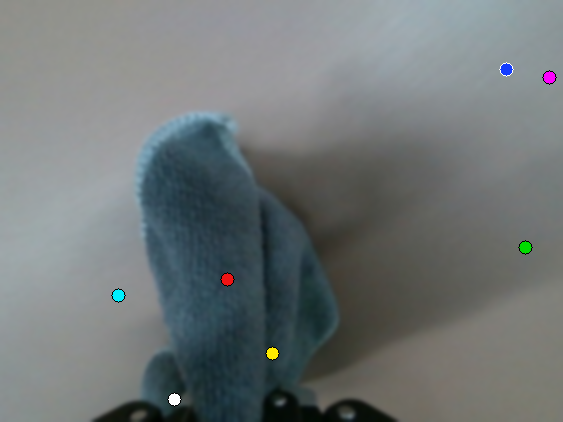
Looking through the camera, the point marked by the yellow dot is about 12.4 cm away.
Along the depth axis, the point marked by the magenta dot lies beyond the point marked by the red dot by 5.5 cm.
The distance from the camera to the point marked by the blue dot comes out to 15.8 cm.
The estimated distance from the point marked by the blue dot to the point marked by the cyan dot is 21.1 cm.
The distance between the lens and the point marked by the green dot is 17.3 cm.
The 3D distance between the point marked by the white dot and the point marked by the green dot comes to 15.4 cm.
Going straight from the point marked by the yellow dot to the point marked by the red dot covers 3.7 cm.
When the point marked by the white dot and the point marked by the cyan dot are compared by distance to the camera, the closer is the point marked by the white dot.
